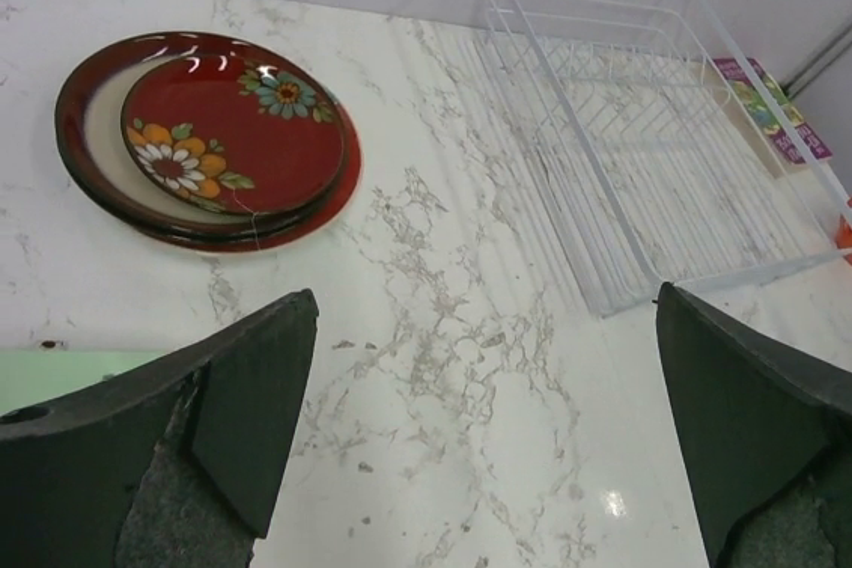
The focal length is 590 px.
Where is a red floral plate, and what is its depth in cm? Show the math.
Location: (234, 133)
Endpoints: (125, 134), (342, 134)
Size in the image = 342 − 125 = 217 px
Physical size ≈ 15.8 cm
Distance from the camera = focal length × physical size ÷ size in the image = 590 × 15.8 ÷ 217 = 43.0 cm
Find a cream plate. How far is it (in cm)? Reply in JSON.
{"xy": [100, 122], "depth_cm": 42.0}
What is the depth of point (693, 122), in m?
0.804
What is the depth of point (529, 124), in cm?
67.2
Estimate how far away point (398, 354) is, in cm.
46.5
